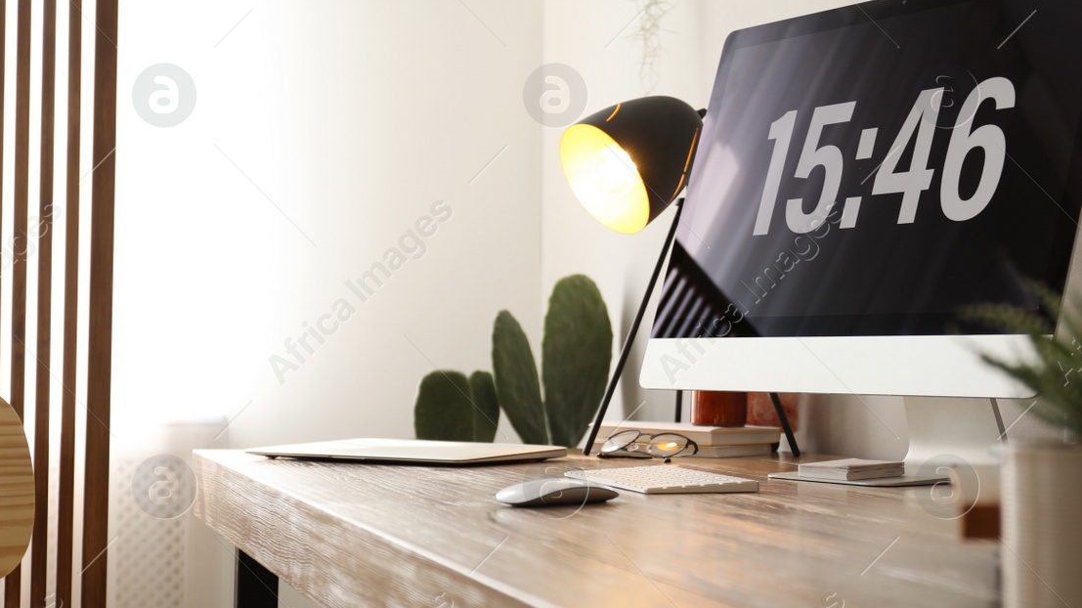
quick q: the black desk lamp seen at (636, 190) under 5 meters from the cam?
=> yes
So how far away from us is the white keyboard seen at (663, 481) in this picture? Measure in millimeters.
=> The white keyboard seen at (663, 481) sits about 1742 millimeters away.
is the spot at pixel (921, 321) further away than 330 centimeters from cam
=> no
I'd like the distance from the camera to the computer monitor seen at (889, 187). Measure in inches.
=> The depth is 72 inches.
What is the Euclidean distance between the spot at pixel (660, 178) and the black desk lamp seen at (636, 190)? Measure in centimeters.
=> Approximately 4 centimeters.
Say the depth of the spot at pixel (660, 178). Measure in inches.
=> Roughly 93 inches.
